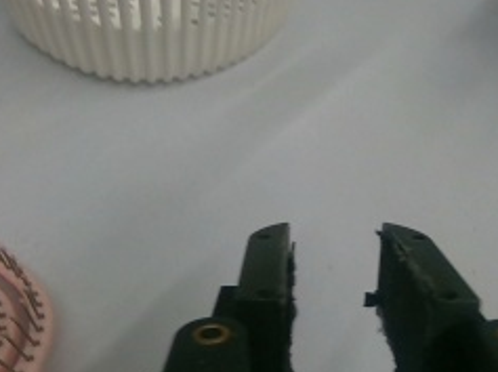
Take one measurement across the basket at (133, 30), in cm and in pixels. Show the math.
Actual size ≈ 11.7 cm
Opposite edges: (22, 31), (274, 31)
Size in the image = 274 - 22 = 252 px
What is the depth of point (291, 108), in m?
0.228
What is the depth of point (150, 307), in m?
0.160
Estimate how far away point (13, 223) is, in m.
0.166
